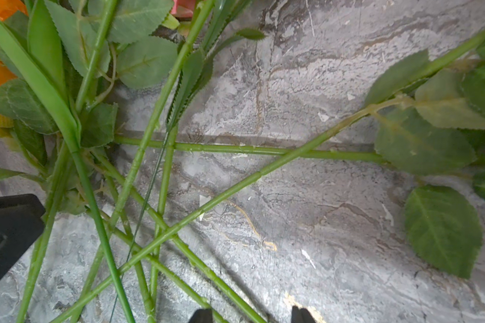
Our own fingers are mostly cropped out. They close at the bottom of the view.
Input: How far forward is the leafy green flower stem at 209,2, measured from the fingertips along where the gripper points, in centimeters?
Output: Something like 10.4 centimeters.
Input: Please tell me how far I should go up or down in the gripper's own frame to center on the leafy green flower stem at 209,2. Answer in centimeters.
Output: It's 10.9 centimeters up in the gripper's frame.
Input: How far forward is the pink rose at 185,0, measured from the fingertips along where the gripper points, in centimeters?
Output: Roughly 12.4 centimeters.
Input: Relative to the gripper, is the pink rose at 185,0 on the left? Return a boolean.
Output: true
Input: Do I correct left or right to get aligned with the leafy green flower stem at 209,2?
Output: Confirmed: left.
